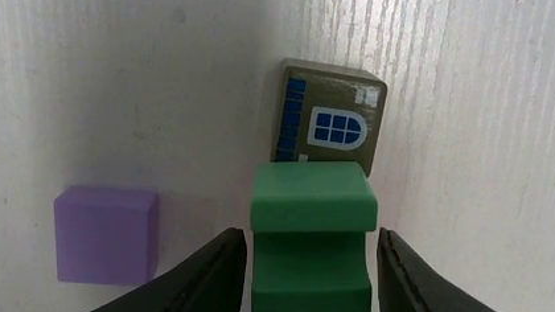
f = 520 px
If a finger tracing straight across the picture must touch the green block seen at [297, 196] before the purple block seen at [107, 226], does it start from the left or right?
right
If a sideways scanning beam hits the purple block seen at [107, 226] after the green block seen at [297, 196], is it travelling toward the left or right?
left
